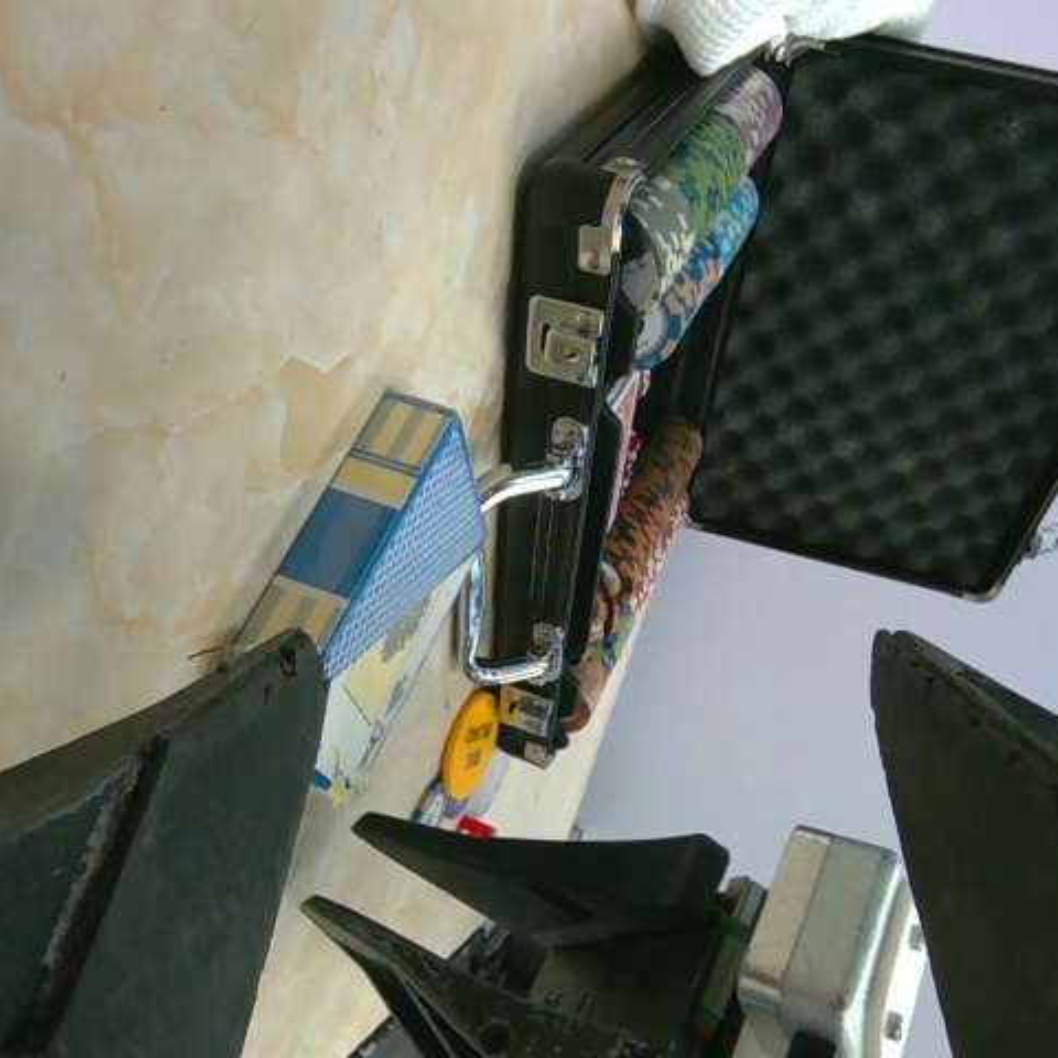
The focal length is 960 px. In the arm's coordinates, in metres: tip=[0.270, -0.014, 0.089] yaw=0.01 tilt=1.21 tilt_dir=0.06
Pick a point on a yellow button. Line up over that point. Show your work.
Yellow button: pixel (479, 717)
Going straight down, the gripper lands at: (146, 512)
Offset right in the picture ≈ 0.113 m
Offset up in the picture ≈ -0.248 m
Picture right, in the arm's axes = (cos(yaw), sin(yaw)) = (cos(0.01), sin(0.01)) = (1.000, 0.010)
Picture up, in the arm's axes = (-sin(yaw), cos(yaw)) = (-0.010, 1.000)
Move = offset right · picture right + offset up · picture up = 0.113 · (1.000, 0.010) + (-0.248) · (-0.010, 1.000) = (0.115, -0.247) m
Goal = tip + move = (0.270, -0.014) + (0.115, -0.247) = (0.385, -0.261) m
Length of the move = √(0.115² + (-0.247)²) = 0.272 m
Already lined up (within 0.02 m)? 0.272 ≥ 0.02, so no
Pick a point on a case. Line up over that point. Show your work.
Case: pixel (997, 197)
Going straight down, the gripper lands at: (146, 512)
Offset right in the picture ≈ 0.379 m
Offset up in the picture ≈ -0.101 m, ignoring height (the point only appears above the landing spot because of the viewpoint)
Picture right, in the arm's axes = (cos(yaw), sin(yaw)) = (cos(0.01), sin(0.01)) = (1.000, 0.010)
Picture up, in the arm's axes = (-sin(yaw), cos(yaw)) = (-0.010, 1.000)
Move = offset right · picture right + offset up · picture up = 0.379 · (1.000, 0.010) + (-0.101) · (-0.010, 1.000) = (0.380, -0.097) m
Goal = tip + move = (0.270, -0.014) + (0.380, -0.097) = (0.650, -0.111) m
Length of the move = √(0.380² + (-0.097)²) = 0.392 m
Already lined up (within 0.02 m)? 0.392 ≥ 0.02, so no
